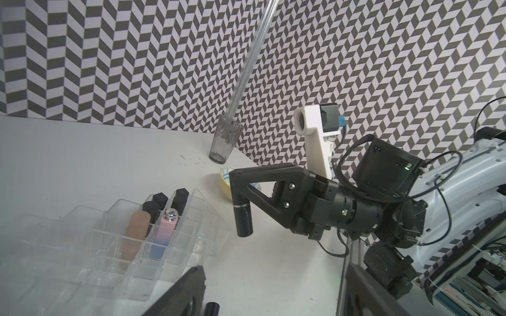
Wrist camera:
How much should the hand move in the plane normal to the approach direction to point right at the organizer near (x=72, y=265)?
Left by 24.6 centimeters; down by 11.1 centimeters.
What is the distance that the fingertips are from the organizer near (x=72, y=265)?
~28.3 centimeters.
